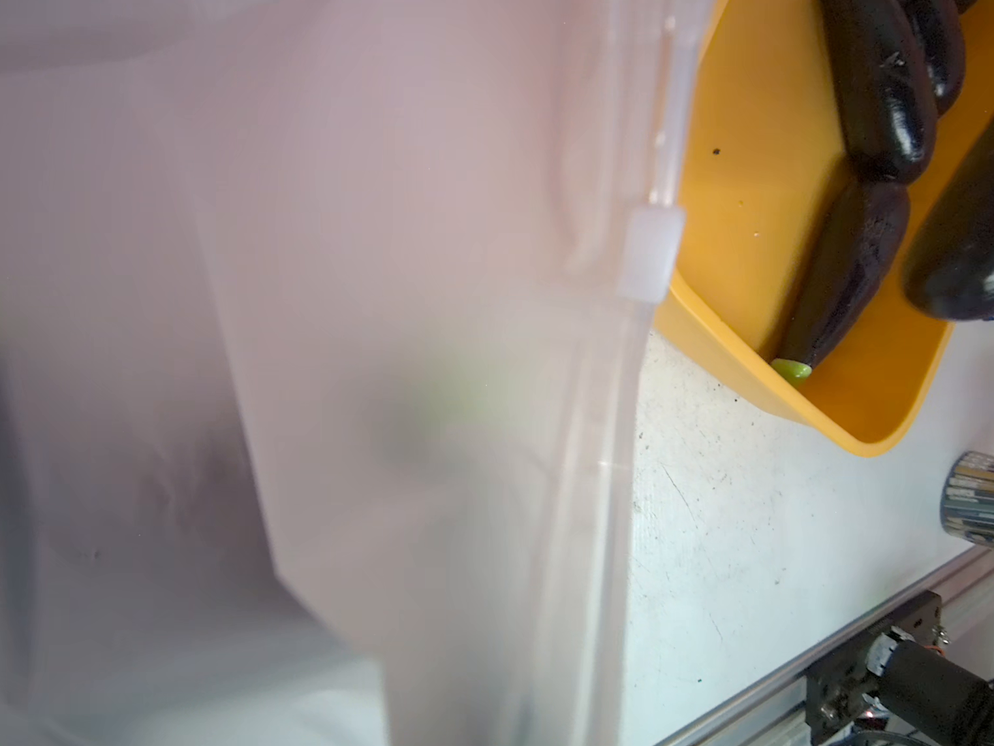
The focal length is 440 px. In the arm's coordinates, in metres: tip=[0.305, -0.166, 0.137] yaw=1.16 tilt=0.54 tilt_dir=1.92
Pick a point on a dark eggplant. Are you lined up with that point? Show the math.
Dark eggplant: at (865, 225)
Going straight down, the gripper lands at: (367, 458)
Gap right in the picture ≈ 0.310 m
Gap up in the picture ≈ 0.113 m
Picture right, in the arm's axes = (cos(yaw), sin(yaw)) = (cos(1.16), sin(1.16)) = (0.399, 0.917)
Picture up, in the arm's axes = (-sin(yaw), cos(yaw)) = (-0.917, 0.399)
Move = gap right · picture right + gap up · picture up = 0.310 · (0.399, 0.917) + 0.113 · (-0.917, 0.399) = (0.020, 0.329) m
Target = tip + move = (0.305, -0.166) + (0.020, 0.329) = (0.325, 0.163) m
Length of the move = √(0.020² + 0.329²) = 0.330 m
Lined up (within 0.02 m)? 0.330 ≥ 0.02, so no
